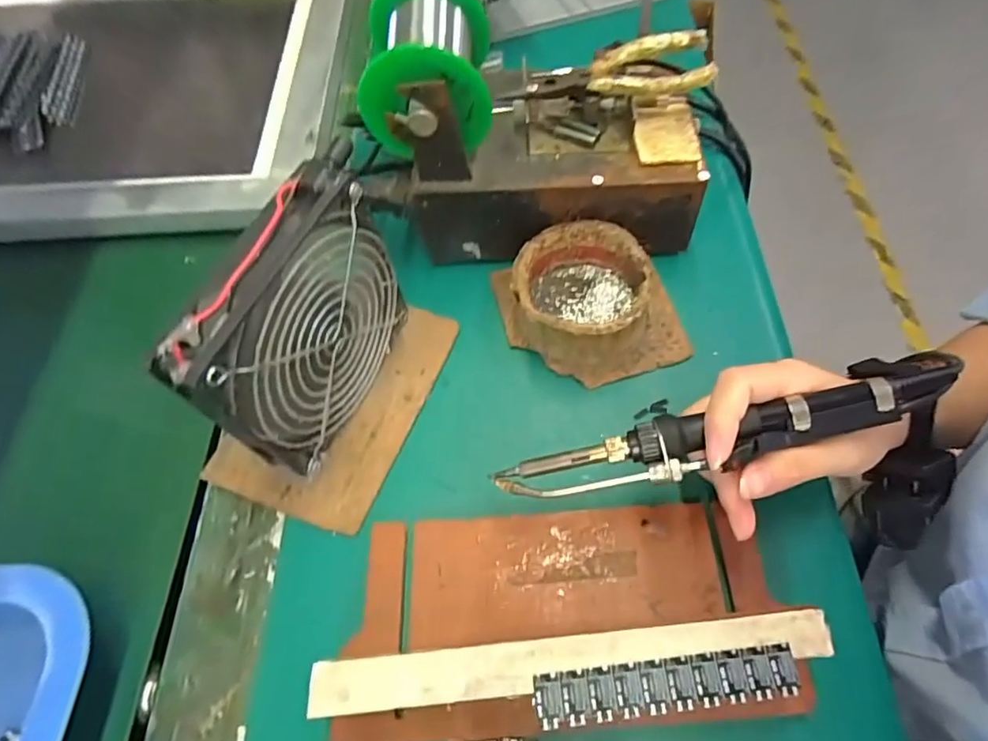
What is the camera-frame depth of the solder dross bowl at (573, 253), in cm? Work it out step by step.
Edges: (511, 277), (648, 277)
Real size across the view ≈ 8.5 cm
Size in the image = 648 - 511 = 137 px
Focal length ≈ 560 px
Distance from the camera = focal length · real size / size in the image = 560 · 8.5 / 137 = 34.7 cm
